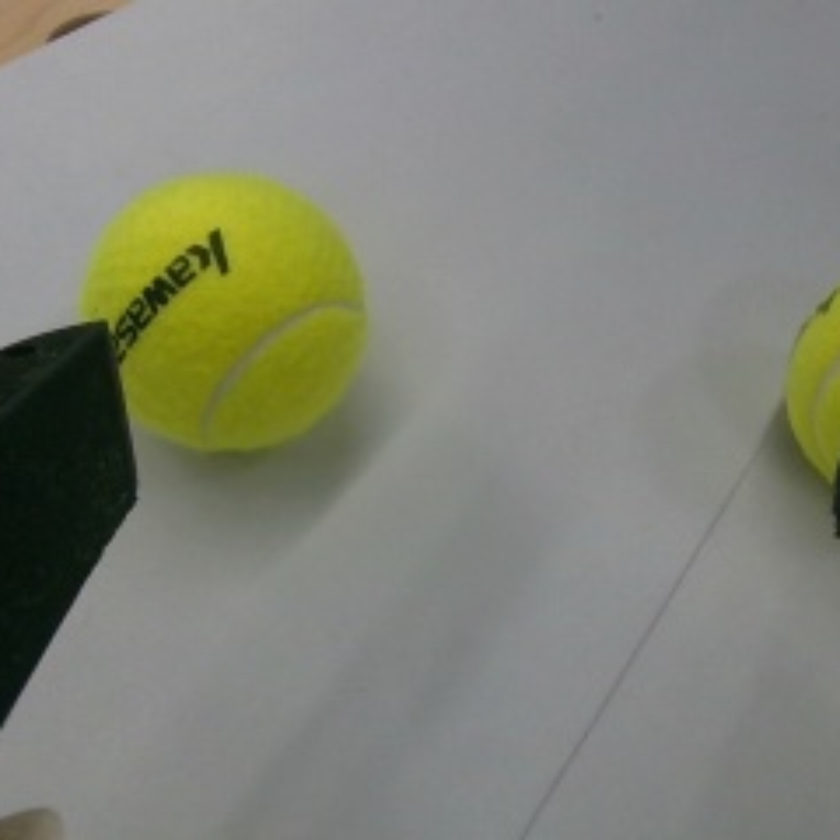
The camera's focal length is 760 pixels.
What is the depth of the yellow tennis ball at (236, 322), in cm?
16.4
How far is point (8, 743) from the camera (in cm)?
15.9
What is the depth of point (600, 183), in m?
0.27
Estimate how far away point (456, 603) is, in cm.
18.2
